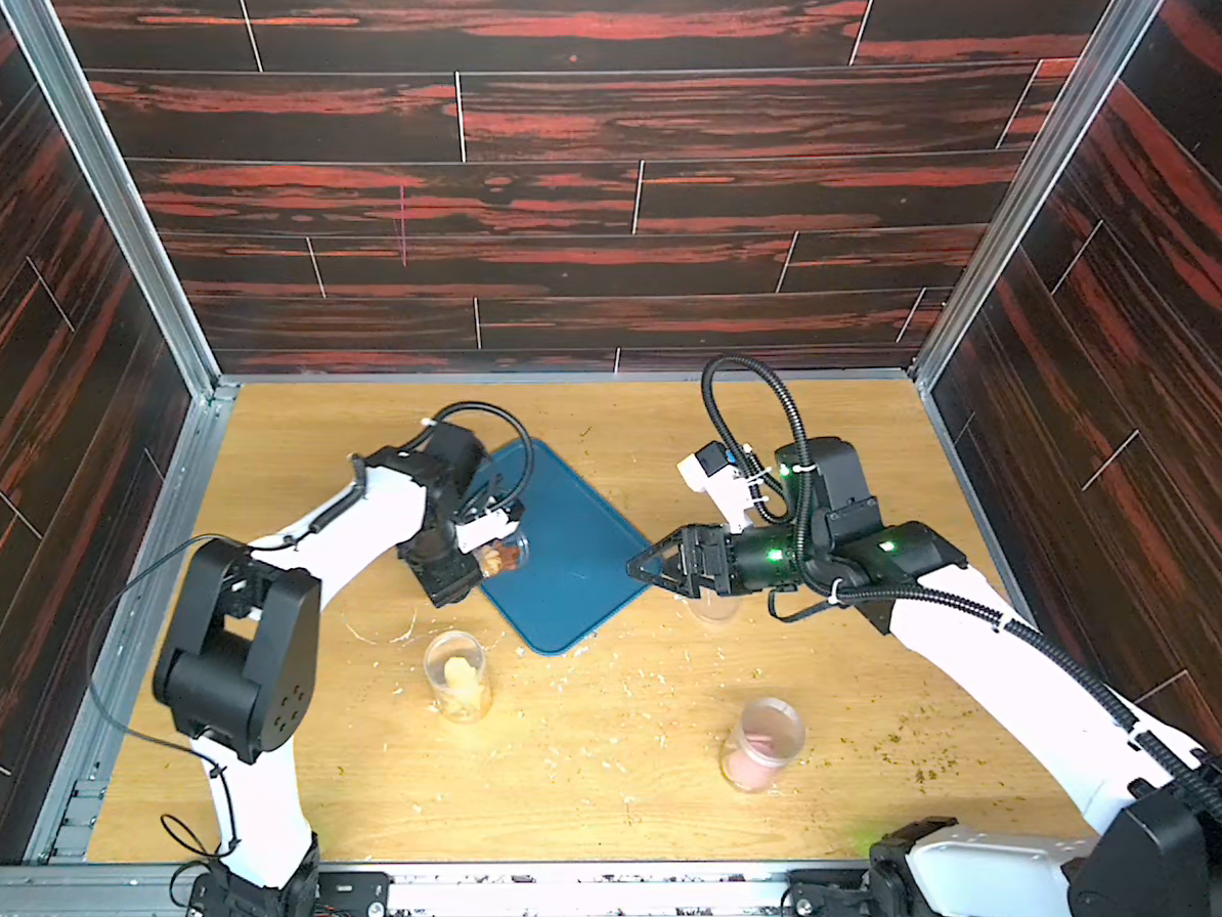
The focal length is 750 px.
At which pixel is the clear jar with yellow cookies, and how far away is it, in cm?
(456, 664), 86.2 cm
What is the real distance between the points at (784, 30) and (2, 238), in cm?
87.1
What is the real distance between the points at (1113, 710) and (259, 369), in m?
1.184
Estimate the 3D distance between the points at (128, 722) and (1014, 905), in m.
0.891
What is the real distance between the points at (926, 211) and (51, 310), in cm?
112.5
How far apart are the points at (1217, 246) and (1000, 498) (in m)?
0.436
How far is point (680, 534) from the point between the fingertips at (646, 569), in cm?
9.9
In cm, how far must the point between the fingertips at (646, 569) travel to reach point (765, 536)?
13.4
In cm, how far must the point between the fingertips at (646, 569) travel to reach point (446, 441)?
24.5
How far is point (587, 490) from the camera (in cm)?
107.8
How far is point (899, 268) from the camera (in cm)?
109.0
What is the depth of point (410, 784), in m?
0.837
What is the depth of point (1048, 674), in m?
0.474
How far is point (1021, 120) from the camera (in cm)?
92.4
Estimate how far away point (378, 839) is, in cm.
80.0
